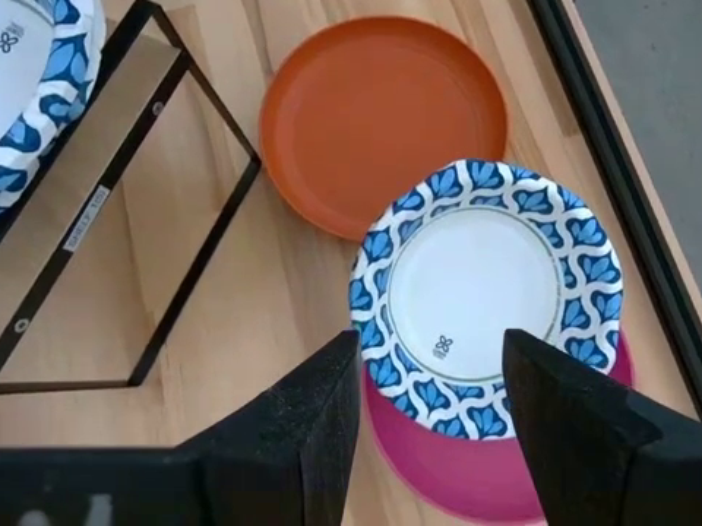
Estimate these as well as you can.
[request] Calculate the distance from pixel x=405, y=339 to the orange plate near x=382, y=120. In centimetres, please. Number only.
[reply] 18.3
[request] Calculate the distance from the magenta plate near x=442, y=468 to pixel x=689, y=158. In centimetres, please. Number only.
[reply] 134.9
[request] Calculate the distance from pixel x=672, y=262 to pixel x=677, y=186. In centimetres, please. Number only.
[reply] 112.6
